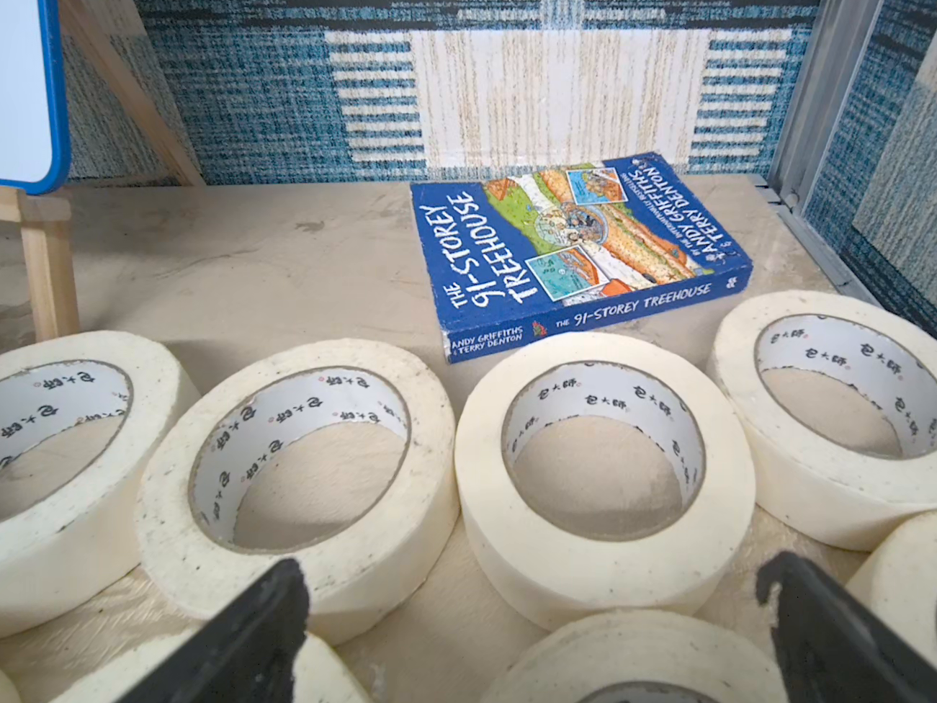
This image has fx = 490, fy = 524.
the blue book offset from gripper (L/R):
right by 14 mm
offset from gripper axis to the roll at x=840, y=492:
right by 112 mm; down by 51 mm
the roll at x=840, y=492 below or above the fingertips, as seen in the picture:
above
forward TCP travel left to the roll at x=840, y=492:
74 mm
